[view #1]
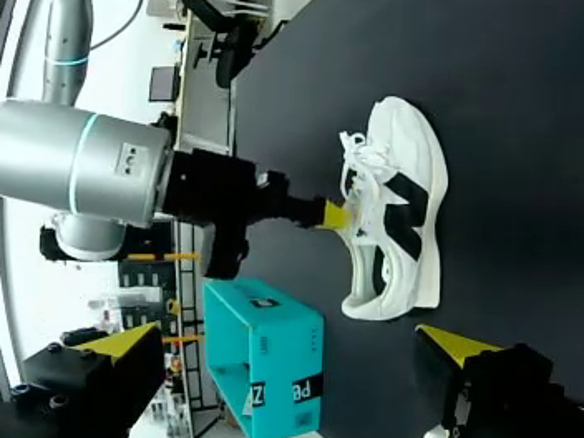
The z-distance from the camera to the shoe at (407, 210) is forty-one centimetres.
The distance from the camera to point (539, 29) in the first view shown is twenty-six centimetres.
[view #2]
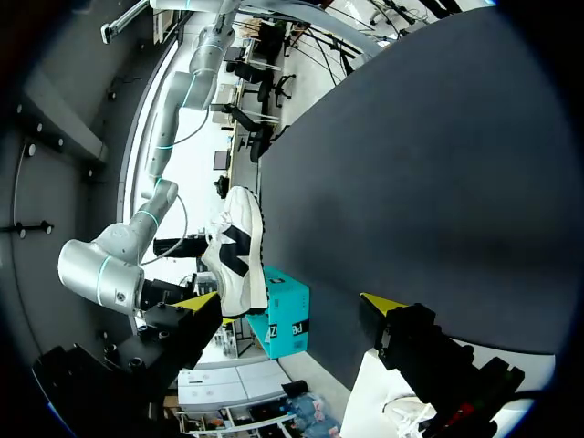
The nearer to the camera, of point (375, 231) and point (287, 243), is point (375, 231).
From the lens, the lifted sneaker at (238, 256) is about thirty-six centimetres away.
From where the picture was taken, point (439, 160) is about twenty-six centimetres away.
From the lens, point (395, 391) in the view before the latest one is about forty-eight centimetres away.
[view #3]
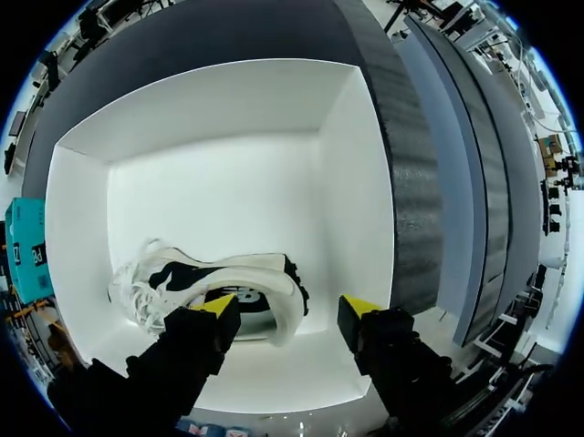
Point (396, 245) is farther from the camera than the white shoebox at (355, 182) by eleven centimetres.
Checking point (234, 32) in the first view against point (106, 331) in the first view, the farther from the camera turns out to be point (106, 331) in the first view.
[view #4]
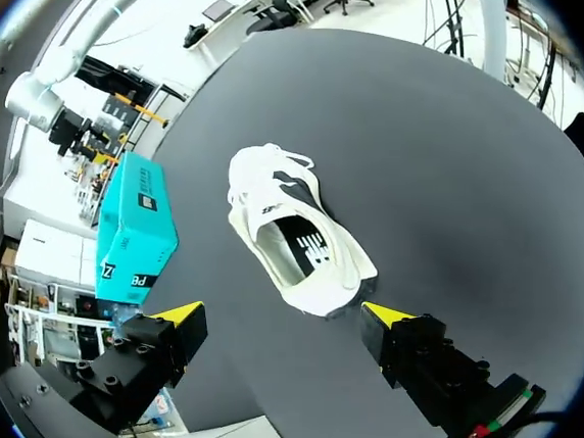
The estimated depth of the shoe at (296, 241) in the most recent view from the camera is twenty-five centimetres.
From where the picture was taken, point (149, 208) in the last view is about forty-five centimetres away.
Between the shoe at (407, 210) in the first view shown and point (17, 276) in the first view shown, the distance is three hundred sixty-four centimetres.
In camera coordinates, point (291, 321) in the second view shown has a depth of sixty-three centimetres.
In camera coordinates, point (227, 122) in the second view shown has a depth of three hundred eighteen centimetres.
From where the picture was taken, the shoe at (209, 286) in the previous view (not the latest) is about sixteen centimetres away.
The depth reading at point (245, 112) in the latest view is forty-seven centimetres.
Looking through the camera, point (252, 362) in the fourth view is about twenty-seven centimetres away.
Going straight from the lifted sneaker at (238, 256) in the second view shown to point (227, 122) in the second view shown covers three hundred sixty-two centimetres.
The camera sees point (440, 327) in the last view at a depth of six centimetres.
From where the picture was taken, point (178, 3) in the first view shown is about two hundred ninety-seven centimetres away.
